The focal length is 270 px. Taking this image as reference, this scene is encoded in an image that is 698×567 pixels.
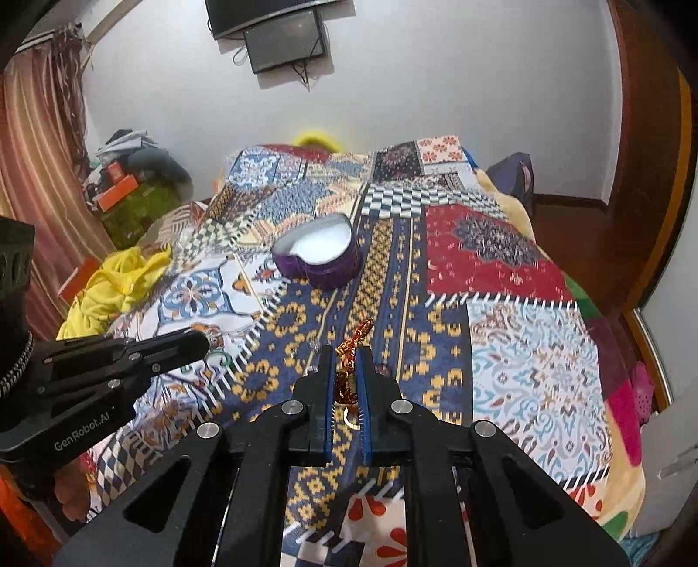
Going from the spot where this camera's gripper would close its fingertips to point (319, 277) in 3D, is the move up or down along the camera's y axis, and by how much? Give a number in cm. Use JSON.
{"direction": "up", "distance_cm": 4.8}

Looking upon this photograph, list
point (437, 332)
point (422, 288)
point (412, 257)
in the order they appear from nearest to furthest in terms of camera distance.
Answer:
point (437, 332) → point (422, 288) → point (412, 257)

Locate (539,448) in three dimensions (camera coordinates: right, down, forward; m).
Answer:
(0.123, 0.098, 0.109)

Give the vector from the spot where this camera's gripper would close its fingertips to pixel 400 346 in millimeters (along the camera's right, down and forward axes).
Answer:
(43, 7, 66)

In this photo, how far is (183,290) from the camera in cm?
27.7

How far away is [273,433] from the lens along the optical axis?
0.066 m

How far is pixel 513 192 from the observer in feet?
3.555

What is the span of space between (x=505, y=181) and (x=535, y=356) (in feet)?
4.331

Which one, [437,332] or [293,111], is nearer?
[437,332]

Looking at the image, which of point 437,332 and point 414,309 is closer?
point 437,332

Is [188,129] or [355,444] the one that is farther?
[188,129]

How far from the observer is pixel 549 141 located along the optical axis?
1.063 metres

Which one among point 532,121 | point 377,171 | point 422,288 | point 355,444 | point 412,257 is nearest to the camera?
point 355,444

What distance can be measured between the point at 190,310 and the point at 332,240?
178 millimetres

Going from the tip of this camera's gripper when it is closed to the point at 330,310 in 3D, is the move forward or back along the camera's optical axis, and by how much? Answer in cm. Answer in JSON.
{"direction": "forward", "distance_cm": 11.7}

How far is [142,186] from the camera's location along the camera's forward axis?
1.249 meters

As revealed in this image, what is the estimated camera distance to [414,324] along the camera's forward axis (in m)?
0.206

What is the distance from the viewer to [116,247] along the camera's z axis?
1397 millimetres

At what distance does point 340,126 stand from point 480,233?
129.2cm

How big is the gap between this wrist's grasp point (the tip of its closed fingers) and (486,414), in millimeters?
100

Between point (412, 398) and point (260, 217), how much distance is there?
1.174 feet

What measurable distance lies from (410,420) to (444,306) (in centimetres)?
15.7

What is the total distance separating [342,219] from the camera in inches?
12.63

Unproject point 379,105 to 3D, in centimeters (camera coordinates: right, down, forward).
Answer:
(20.4, -95.4, 115.8)

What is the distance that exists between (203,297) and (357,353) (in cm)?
23.1

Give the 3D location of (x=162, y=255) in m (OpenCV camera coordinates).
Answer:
(-0.491, -0.093, 0.625)

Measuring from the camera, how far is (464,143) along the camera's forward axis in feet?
4.024
